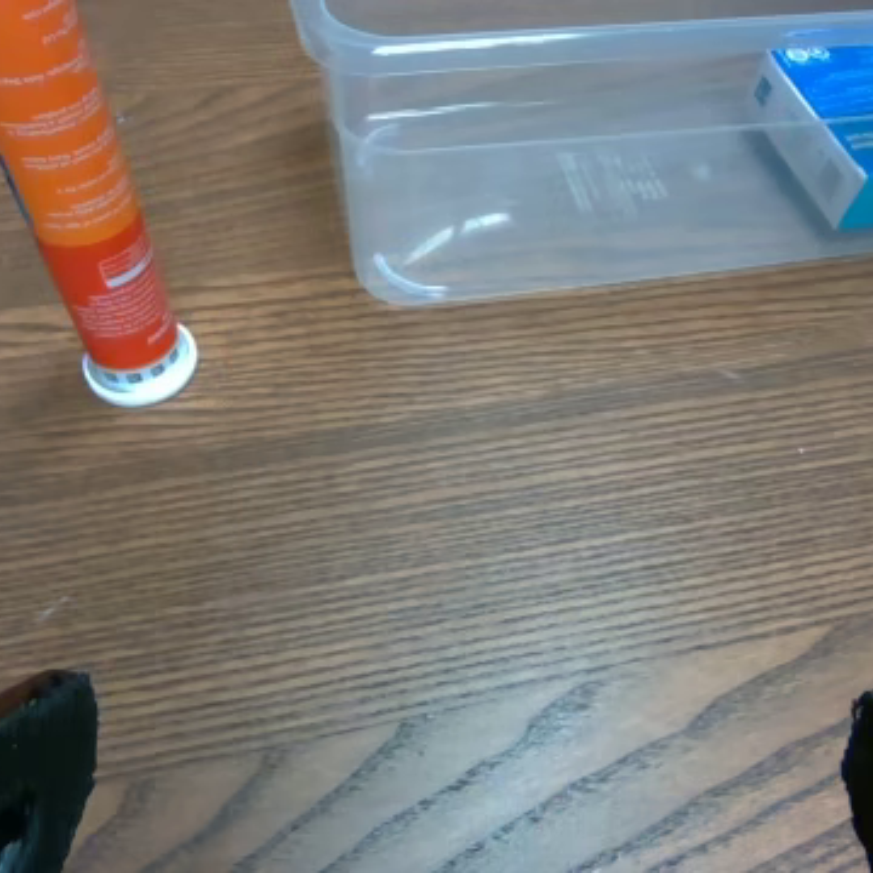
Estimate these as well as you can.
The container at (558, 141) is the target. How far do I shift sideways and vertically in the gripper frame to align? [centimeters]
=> To center the container at (558, 141) on the tool axis, the gripper moves 2.6 cm to the right and 5.0 cm up.
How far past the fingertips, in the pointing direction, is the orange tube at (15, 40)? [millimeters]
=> Approximately 103 mm.
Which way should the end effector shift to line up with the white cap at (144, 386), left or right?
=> Left, that's it.
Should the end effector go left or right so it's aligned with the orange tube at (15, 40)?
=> From what I can see, left.
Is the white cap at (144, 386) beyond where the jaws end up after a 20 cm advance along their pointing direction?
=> No.
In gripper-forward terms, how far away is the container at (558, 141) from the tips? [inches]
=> Approximately 6.4 in.
